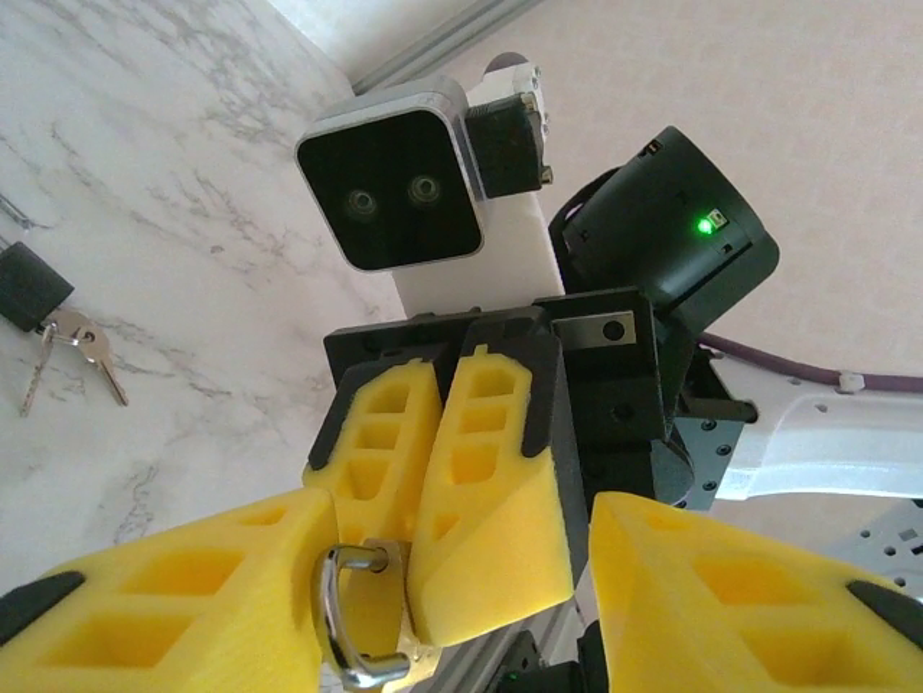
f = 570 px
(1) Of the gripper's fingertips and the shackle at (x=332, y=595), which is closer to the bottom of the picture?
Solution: the shackle at (x=332, y=595)
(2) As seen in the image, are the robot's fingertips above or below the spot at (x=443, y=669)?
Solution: above
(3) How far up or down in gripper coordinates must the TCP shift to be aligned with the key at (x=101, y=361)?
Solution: 59 millimeters down
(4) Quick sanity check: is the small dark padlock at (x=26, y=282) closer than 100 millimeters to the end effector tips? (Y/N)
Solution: N
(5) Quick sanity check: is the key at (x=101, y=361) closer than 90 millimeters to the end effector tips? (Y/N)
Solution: N
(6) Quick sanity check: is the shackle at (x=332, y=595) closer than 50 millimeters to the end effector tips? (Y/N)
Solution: Y
